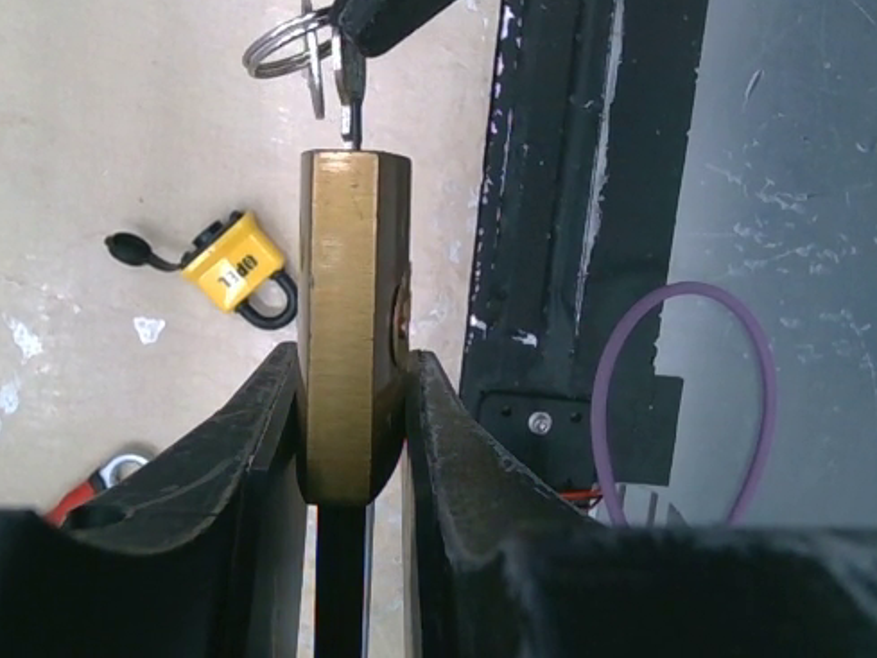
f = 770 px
Which image direction, left or right, takes a centred tool away from the small yellow padlock at pixel (232,262)? Answer: right
To group a napkin with the small yellow padlock at pixel (232,262), which side of the photo, left or right, should it be placed on? Answer: left
